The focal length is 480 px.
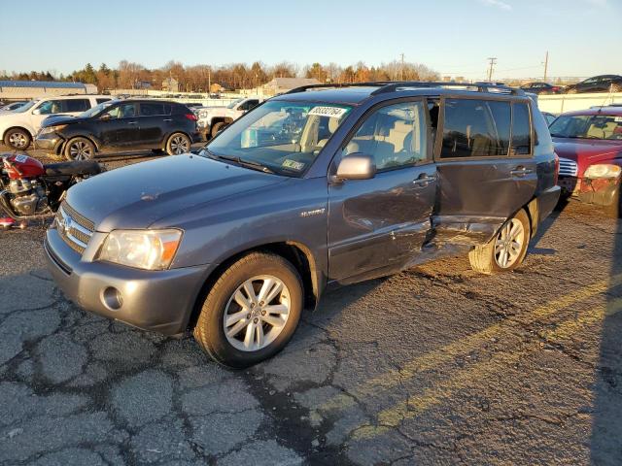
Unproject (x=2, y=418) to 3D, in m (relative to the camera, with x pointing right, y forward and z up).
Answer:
(-1.72, 2.66, -1.04)

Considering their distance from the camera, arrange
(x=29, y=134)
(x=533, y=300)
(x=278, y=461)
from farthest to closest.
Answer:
(x=29, y=134) → (x=533, y=300) → (x=278, y=461)

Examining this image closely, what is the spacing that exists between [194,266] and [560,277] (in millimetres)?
4034

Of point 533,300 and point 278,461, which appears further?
point 533,300

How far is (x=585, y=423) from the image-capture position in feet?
9.12

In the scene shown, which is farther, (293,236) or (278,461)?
(293,236)

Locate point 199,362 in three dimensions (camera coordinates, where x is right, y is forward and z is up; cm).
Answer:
(-77, 328, -89)

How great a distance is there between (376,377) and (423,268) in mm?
2257

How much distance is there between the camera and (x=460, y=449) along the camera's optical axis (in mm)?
2547

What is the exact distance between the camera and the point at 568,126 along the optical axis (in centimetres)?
923

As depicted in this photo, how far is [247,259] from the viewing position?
3033 mm

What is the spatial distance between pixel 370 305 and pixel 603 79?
43.3m

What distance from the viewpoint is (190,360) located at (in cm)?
329

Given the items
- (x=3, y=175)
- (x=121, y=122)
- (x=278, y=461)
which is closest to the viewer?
(x=278, y=461)

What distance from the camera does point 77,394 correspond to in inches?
114

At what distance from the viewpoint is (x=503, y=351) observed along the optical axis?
3.55 m

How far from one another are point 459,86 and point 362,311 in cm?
235

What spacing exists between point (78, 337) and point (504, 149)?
4165 millimetres

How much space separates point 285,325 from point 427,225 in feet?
5.14

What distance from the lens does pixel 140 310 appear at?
108 inches

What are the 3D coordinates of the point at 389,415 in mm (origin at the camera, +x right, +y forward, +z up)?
(462, 2807, -1075)

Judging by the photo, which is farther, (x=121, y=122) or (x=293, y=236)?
(x=121, y=122)

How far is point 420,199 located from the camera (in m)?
3.97
